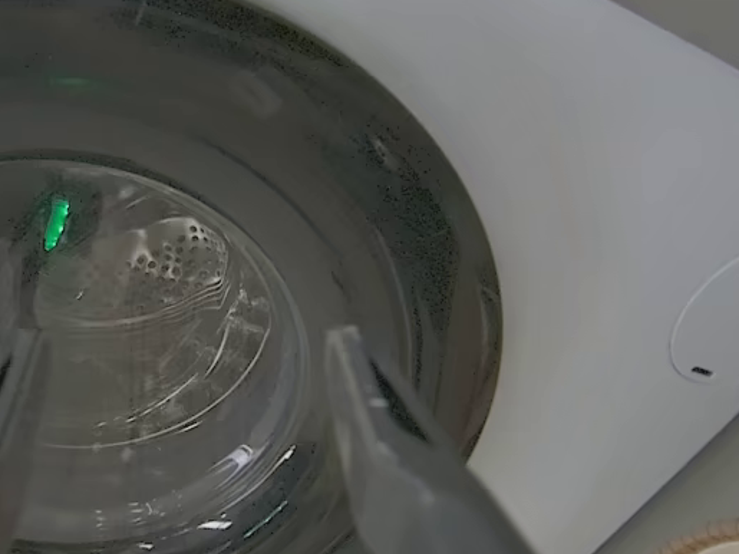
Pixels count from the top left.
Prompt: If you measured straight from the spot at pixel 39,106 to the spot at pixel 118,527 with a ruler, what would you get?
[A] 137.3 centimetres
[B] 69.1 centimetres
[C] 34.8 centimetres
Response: [C]

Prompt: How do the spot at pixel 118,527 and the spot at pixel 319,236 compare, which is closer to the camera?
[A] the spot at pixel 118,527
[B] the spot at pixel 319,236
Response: [B]

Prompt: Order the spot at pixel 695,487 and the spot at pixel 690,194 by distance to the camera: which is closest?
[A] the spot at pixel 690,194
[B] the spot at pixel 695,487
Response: [A]

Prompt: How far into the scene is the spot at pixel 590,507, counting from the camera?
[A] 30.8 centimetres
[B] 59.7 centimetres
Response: [B]

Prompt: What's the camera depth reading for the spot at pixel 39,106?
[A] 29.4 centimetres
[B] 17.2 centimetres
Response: [A]

